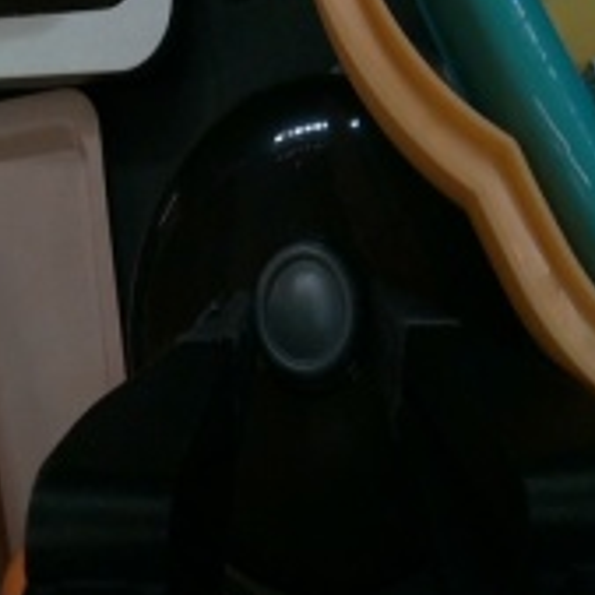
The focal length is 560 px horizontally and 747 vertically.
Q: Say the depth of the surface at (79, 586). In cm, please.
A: Roughly 7.2 centimetres.
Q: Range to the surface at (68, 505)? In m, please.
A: Roughly 0.073 metres.
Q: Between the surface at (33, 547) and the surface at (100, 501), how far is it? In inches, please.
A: Roughly 0.4 inches.
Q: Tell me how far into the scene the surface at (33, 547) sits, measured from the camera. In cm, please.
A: Roughly 7.2 centimetres.
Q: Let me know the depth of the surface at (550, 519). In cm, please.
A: Roughly 7.2 centimetres.
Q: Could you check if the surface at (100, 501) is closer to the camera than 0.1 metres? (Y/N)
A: Y.
